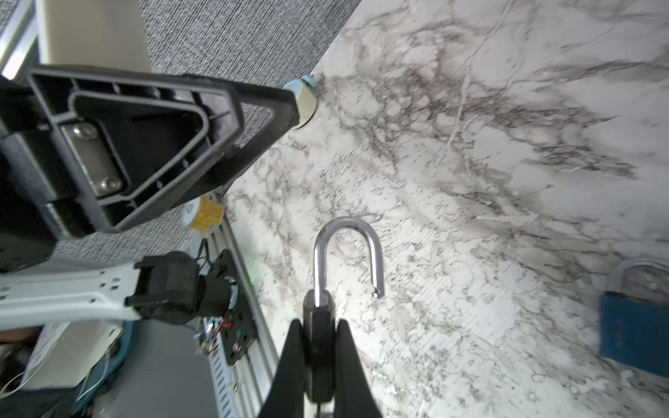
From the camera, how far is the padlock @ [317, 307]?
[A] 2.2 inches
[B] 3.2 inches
[B]
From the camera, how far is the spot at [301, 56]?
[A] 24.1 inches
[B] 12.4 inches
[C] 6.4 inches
[A]
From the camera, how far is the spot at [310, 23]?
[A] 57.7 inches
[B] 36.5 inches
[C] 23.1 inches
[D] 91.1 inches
[C]
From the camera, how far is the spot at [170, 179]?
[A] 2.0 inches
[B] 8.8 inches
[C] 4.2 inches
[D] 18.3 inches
[C]
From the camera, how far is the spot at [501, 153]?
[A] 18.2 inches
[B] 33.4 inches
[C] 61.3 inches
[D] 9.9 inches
[D]
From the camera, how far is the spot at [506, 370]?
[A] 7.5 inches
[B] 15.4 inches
[A]
